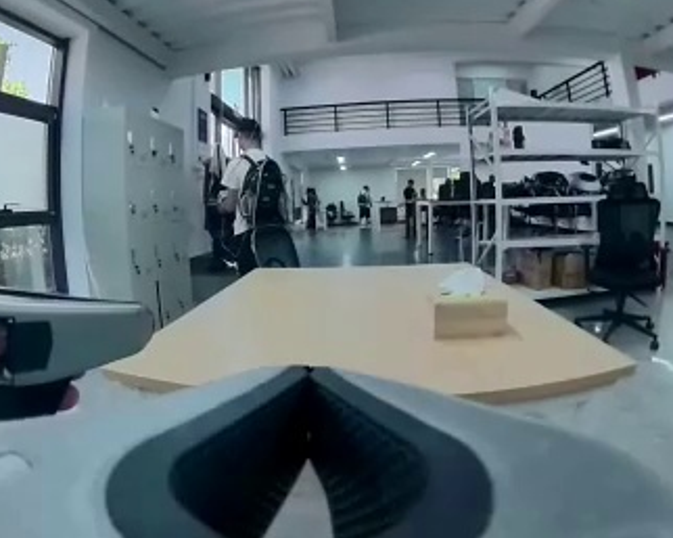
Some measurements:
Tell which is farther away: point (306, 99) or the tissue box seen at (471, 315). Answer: point (306, 99)
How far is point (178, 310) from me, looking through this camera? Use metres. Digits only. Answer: 2.64
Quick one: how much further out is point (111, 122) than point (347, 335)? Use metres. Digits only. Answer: 1.01
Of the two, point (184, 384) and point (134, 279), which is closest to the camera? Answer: point (184, 384)
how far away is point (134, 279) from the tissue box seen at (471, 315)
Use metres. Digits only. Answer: 2.23
